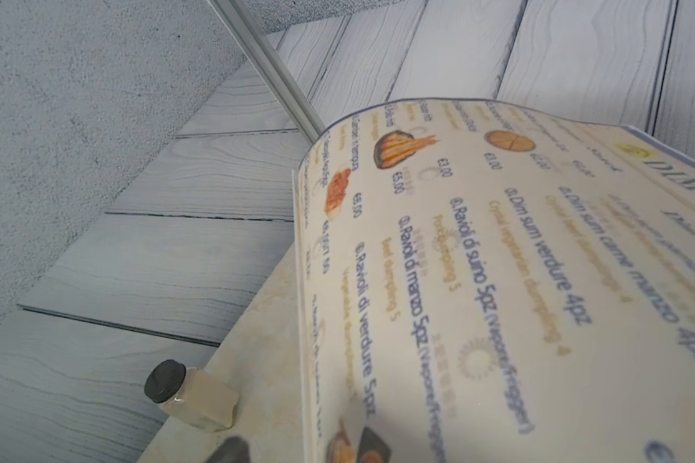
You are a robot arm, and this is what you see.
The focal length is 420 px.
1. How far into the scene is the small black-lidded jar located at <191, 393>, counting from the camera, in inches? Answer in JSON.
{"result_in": 17.9}
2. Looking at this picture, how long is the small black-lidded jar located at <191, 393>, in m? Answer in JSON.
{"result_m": 0.103}
